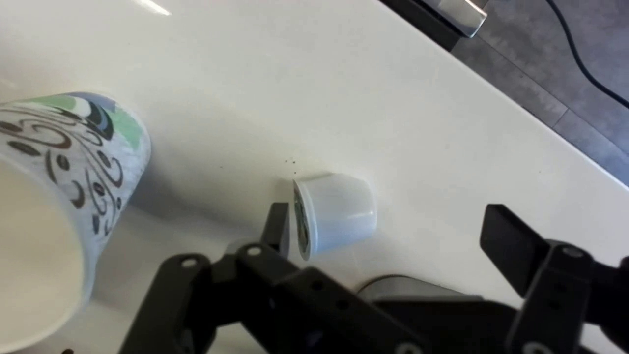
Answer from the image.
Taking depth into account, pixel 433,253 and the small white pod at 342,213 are 4.1 in apart.
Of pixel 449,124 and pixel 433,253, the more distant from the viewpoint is pixel 433,253.
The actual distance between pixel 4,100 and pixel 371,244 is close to 9.6 in.
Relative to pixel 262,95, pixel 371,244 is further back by 2.0 in.
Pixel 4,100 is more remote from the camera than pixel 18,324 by 2.9 in.
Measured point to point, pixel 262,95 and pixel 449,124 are 4.8 in apart.
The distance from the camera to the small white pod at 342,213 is 8.4 in.
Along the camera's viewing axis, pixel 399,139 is 9.3 in out.
